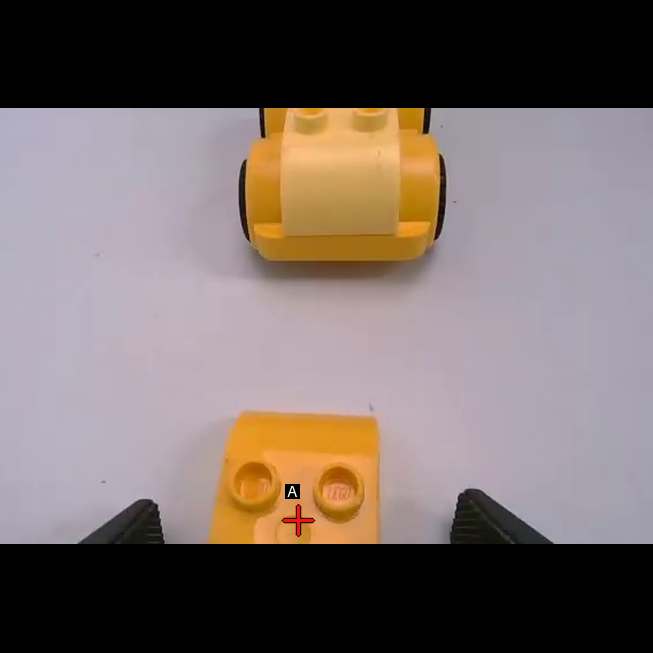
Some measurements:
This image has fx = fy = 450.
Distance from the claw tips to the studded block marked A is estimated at 0.012 m.
